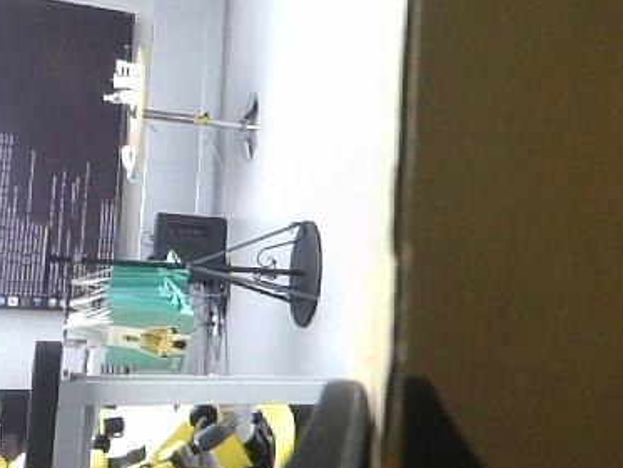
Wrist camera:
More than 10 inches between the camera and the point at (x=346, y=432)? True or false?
false
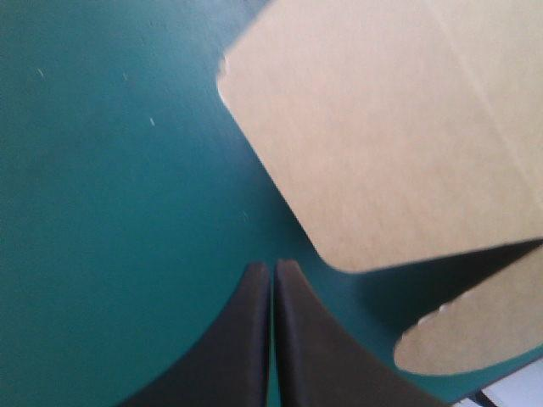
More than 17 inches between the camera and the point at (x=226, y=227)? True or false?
false
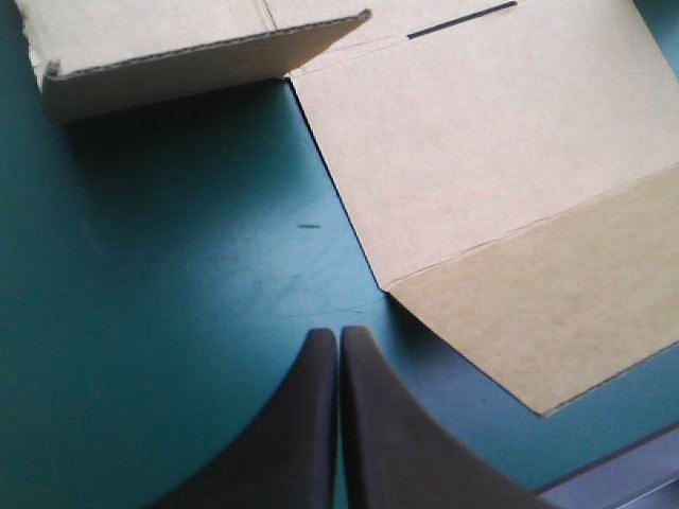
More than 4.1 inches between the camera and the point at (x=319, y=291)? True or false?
true
